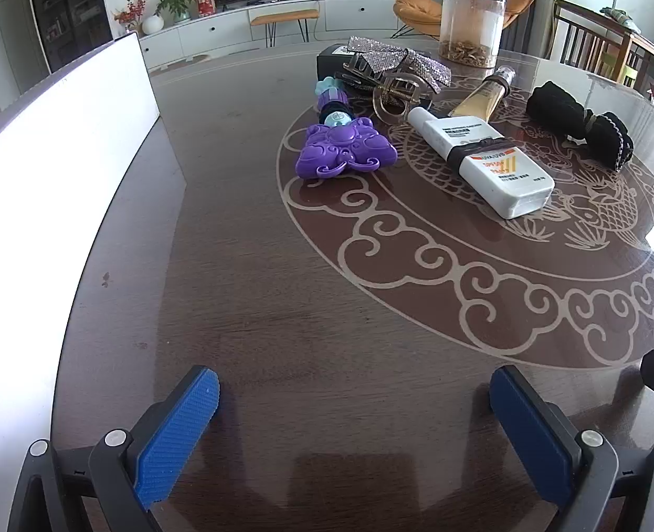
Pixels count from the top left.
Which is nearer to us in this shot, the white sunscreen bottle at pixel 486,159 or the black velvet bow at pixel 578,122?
The white sunscreen bottle

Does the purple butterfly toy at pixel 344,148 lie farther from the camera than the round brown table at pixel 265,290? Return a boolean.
True

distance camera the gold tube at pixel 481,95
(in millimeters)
About 237 mm

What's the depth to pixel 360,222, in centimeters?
About 16.1 cm

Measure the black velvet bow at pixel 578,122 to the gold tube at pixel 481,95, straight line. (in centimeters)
About 9.3 cm

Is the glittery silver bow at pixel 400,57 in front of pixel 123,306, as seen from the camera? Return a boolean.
False

